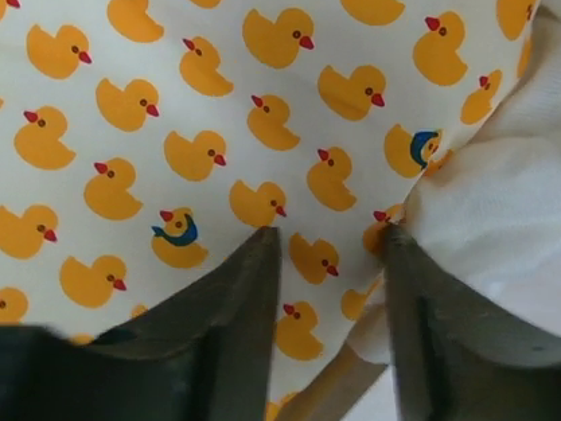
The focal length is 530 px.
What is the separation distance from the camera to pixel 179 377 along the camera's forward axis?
2.28 inches

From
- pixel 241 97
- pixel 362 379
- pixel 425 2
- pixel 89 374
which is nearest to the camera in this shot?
pixel 89 374

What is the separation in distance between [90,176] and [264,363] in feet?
0.227

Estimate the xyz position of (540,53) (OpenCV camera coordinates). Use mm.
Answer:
(69, -42, 132)

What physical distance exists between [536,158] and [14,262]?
0.143 m

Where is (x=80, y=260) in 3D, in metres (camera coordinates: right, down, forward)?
(-0.055, 0.013, 0.150)

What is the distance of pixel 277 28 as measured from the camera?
12.4 cm

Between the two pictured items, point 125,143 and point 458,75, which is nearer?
point 458,75

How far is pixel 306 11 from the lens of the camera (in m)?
0.120

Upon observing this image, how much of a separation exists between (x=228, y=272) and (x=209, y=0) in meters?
0.068

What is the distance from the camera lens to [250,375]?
102 millimetres

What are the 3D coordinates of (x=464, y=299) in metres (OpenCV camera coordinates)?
(0.032, 0.015, 0.090)

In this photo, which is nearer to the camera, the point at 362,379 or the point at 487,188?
the point at 487,188

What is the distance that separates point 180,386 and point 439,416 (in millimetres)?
36

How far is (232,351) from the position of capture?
0.084 meters

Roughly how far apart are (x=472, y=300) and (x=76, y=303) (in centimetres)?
11.0

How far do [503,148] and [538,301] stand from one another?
157 mm

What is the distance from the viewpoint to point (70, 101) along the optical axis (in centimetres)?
14.4

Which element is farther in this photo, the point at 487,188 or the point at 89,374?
the point at 487,188

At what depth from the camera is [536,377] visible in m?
0.043

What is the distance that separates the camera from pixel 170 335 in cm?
7.6

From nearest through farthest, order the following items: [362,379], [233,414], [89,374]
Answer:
[89,374] < [233,414] < [362,379]

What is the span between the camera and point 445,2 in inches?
4.45
